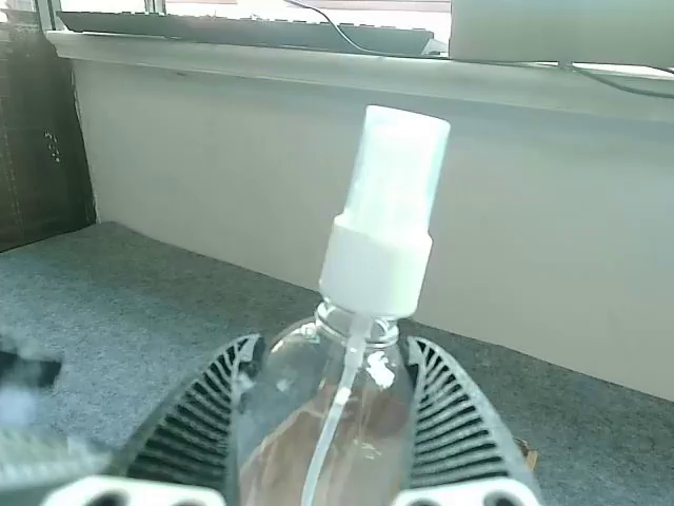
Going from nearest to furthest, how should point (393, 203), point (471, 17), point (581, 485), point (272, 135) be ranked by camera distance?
point (393, 203), point (581, 485), point (471, 17), point (272, 135)

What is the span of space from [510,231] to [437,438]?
383mm

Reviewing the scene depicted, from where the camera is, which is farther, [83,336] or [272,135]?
[272,135]

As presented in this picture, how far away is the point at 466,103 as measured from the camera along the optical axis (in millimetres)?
418

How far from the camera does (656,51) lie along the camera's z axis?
0.303 meters

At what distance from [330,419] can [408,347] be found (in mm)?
25

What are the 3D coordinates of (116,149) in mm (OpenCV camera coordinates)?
(-325, -146, 667)

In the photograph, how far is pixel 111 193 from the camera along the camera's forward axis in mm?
706

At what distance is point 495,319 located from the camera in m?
0.483

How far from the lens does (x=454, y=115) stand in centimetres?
42.9

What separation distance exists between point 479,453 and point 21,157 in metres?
0.727

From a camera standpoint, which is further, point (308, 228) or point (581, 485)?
point (308, 228)

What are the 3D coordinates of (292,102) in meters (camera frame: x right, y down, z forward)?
(-0.061, -0.161, 0.506)

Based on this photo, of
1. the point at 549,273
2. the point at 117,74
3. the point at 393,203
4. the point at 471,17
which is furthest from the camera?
the point at 117,74

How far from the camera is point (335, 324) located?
108mm

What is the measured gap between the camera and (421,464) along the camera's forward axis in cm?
8.4

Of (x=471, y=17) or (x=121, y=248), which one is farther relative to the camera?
(x=121, y=248)

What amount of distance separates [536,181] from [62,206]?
638 millimetres

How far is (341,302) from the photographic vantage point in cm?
10.4

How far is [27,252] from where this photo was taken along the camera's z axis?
63.2 cm

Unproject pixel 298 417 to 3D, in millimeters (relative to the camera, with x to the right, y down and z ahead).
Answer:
(-11, 37, 107)

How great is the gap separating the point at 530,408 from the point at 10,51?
0.708m

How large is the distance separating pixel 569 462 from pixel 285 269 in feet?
1.205
